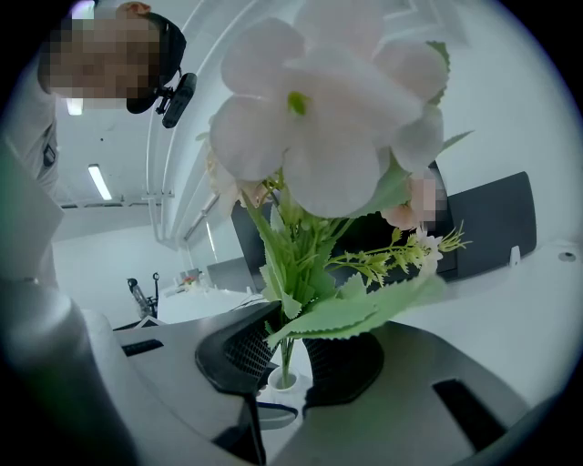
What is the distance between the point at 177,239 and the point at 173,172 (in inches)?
91.91

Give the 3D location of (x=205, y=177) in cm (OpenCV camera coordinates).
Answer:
(-86.5, -53.6, 119.1)

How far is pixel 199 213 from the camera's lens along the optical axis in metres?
1.785

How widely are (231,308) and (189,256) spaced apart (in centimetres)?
276.9

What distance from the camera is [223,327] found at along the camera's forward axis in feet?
0.195

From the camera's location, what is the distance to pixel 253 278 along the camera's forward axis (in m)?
0.505

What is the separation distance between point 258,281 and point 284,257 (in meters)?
0.445

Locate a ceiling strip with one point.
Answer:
(99,181)

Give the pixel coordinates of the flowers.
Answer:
(315,137)

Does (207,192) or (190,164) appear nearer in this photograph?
(190,164)

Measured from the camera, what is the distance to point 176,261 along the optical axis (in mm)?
2562

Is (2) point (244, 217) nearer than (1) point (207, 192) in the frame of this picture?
Yes

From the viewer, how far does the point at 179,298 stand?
1.083 m

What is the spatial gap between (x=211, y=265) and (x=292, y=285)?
1254mm

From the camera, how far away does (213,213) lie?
61.11 inches

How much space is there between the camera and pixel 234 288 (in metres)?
0.917

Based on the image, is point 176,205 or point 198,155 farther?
point 176,205

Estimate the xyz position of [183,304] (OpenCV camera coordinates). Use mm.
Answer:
(-903, 608, 889)

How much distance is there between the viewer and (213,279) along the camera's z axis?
113.7cm
